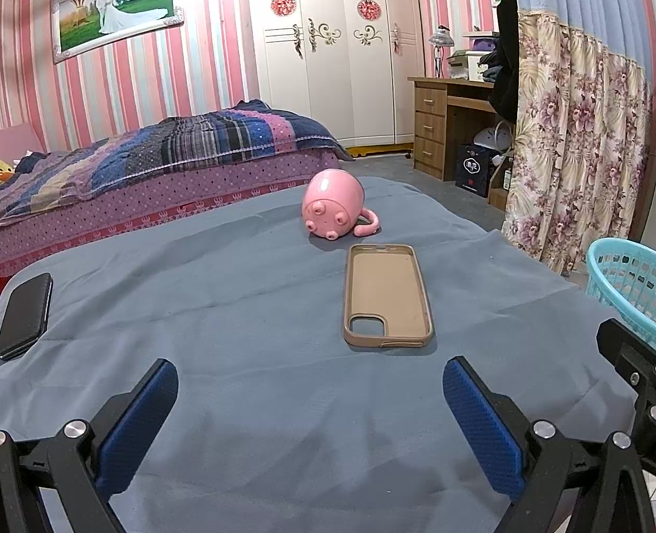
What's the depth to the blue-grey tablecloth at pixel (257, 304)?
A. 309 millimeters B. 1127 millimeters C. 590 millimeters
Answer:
A
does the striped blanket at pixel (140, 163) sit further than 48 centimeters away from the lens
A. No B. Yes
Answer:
B
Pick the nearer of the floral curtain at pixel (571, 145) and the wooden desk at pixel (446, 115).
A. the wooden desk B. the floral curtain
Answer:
B
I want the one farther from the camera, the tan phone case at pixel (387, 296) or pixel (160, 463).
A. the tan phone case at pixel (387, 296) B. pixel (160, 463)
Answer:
A
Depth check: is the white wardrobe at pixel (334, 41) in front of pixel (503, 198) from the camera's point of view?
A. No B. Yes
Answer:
A
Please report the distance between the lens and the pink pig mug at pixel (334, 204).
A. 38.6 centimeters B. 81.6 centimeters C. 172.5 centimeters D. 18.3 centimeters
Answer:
A
